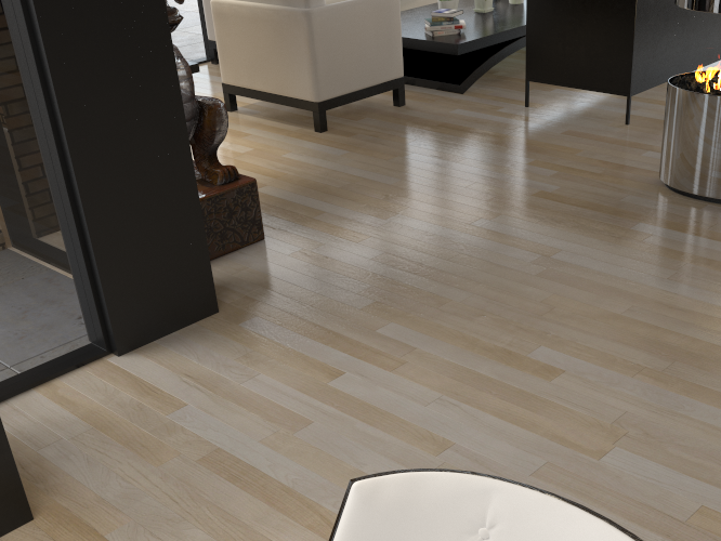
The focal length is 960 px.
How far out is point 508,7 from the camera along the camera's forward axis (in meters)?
8.14

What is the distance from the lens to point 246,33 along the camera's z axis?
661 cm

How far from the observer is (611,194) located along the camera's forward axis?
5.03 metres

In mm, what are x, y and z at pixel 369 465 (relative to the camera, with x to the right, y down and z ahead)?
(27, 612, 2958)

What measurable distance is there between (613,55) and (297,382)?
11.8ft

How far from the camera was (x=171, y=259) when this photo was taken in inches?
151

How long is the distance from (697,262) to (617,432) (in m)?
1.44

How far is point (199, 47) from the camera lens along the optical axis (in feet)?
28.2

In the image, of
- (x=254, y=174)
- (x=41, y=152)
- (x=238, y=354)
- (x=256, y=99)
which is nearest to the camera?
(x=41, y=152)

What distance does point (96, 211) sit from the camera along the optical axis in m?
3.56

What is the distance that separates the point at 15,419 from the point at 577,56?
4298 mm

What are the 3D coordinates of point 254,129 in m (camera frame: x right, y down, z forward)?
(-0.69, -0.92, 6.60)

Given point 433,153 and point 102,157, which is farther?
point 433,153

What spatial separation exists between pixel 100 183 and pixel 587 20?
370cm

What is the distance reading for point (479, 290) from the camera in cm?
408

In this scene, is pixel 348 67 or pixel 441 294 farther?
pixel 348 67

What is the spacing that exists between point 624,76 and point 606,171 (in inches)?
38.8

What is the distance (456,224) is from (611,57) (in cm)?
201

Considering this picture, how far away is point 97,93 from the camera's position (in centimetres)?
347

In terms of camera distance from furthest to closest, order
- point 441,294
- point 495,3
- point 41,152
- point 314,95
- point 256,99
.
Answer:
point 495,3 > point 256,99 > point 314,95 > point 441,294 > point 41,152

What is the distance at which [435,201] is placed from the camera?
5.11m

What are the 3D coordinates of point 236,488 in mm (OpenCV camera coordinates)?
(-383, 668, 2904)

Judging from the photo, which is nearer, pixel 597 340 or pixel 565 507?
pixel 565 507
